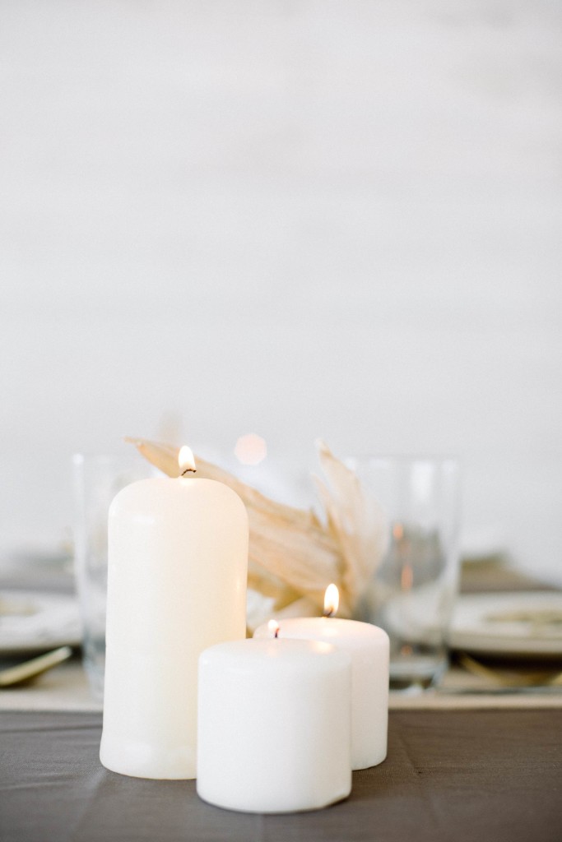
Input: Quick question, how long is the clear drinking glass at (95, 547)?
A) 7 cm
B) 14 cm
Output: B
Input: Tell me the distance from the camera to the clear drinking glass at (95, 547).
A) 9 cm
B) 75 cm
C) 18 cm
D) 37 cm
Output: B
